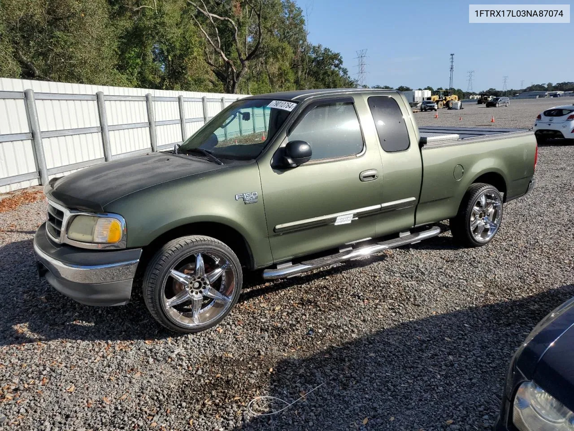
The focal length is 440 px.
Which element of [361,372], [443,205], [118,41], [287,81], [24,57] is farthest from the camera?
[287,81]

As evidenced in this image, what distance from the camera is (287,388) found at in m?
2.93

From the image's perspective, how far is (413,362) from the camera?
3174 millimetres

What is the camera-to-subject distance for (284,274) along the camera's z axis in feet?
12.6

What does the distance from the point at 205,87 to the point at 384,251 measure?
37591 millimetres

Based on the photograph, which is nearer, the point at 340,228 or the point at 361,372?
the point at 361,372

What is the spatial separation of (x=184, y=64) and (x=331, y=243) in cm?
3554

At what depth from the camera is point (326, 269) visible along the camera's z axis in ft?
16.1

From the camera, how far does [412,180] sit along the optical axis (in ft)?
15.0

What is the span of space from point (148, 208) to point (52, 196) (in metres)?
1.08

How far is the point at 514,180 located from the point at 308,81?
69.6m

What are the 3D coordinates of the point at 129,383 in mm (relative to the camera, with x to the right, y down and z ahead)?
(-1082, 1153, 3033)

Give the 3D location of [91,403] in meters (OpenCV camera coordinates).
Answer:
(-1.25, 1.20, 2.83)

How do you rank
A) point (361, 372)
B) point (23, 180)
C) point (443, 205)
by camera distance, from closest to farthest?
point (361, 372) < point (443, 205) < point (23, 180)

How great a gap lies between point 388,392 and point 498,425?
0.93m

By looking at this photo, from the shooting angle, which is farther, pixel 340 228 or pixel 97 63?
pixel 97 63

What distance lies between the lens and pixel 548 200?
7.88 m

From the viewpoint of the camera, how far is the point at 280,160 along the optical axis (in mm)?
3783

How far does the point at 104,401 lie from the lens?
2.86m

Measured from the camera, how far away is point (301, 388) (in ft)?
9.62

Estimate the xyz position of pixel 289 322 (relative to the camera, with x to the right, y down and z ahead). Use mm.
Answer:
(21, 919, 3797)

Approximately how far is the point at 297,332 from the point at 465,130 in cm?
425

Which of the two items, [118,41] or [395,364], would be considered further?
[118,41]
